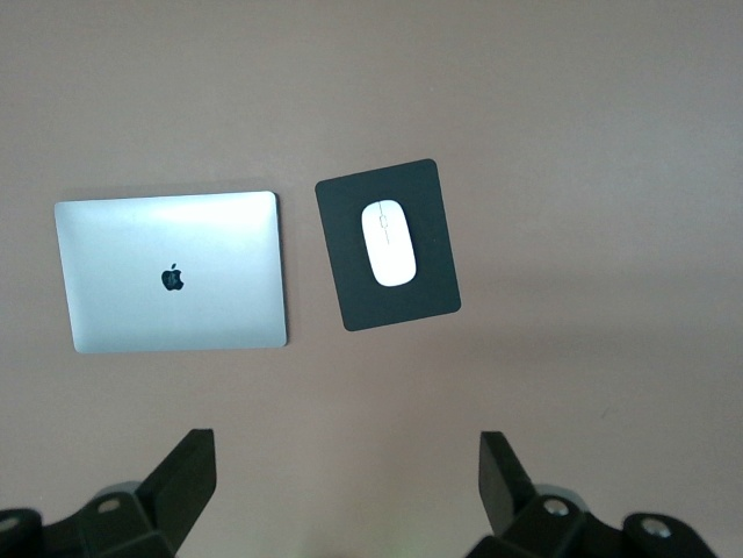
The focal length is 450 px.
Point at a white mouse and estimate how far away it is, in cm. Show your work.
Position in the image: (383, 217)
Edges: (379, 202), (398, 284)
Apparent span = √((398 − 379)² + (284 − 202)²) = 84 px
True span ≈ 11.2 cm
Depth = focal length × true span ÷ apparent span = 450 × 11.2 ÷ 84 = 60.0 cm
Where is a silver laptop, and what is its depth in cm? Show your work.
Position in the image: (174, 272)
Edges: (64, 279), (280, 268)
Apparent span = √((280 − 64)² + (279 − 268)²) = 216 px
True span ≈ 30.6 cm
Depth = focal length × true span ÷ apparent span = 450 × 30.6 ÷ 216 = 63.8 cm
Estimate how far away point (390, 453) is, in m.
0.653
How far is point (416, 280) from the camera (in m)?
0.616
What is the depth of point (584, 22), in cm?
56.5
